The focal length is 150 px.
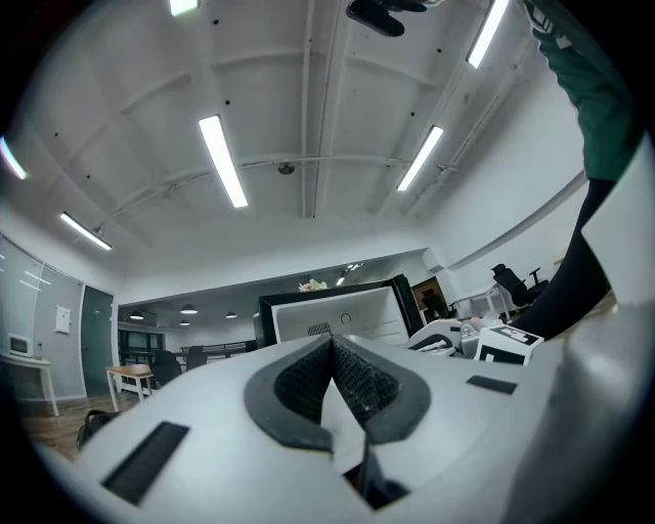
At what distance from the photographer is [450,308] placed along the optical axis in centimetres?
314.9

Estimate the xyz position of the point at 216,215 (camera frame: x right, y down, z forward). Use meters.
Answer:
(-2.237, -0.927, 2.662)

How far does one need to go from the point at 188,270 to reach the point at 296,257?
2.194 metres

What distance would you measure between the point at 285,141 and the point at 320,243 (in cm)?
191.9

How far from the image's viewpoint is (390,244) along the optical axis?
11.318ft

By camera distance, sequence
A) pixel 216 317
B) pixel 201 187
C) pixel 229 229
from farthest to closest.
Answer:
pixel 216 317 > pixel 229 229 > pixel 201 187

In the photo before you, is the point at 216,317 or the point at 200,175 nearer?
the point at 200,175

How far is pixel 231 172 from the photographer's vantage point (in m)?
1.364

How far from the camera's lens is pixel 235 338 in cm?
337.8

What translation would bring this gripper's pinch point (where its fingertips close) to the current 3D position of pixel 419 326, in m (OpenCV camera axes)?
(0.269, 0.146, 0.296)

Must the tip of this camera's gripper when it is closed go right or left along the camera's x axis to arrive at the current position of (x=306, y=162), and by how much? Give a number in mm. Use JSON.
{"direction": "left", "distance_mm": 320}

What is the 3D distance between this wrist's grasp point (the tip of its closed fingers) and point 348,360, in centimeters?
2.7

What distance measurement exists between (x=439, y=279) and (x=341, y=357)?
4.437 meters

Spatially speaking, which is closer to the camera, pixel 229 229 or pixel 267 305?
pixel 267 305

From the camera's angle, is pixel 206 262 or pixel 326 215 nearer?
pixel 206 262

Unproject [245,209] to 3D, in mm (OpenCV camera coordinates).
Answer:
(-1633, -1034, 2775)

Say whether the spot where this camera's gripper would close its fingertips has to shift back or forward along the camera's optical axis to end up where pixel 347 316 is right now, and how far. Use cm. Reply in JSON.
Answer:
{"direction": "forward", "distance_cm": 47.2}

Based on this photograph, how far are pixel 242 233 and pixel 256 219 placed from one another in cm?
42.5

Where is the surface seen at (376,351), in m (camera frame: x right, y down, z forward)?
(0.028, 0.052, 0.080)

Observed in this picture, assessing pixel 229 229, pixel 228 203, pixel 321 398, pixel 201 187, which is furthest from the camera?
pixel 229 229

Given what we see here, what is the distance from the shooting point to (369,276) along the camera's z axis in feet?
14.230

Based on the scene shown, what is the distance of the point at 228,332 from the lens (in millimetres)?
3360

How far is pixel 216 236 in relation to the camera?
2.730m

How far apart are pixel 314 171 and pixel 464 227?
3.213 metres

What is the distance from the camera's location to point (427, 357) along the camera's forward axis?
0.211 ft

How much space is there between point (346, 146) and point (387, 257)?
7.902 feet

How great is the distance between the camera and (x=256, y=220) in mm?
3001
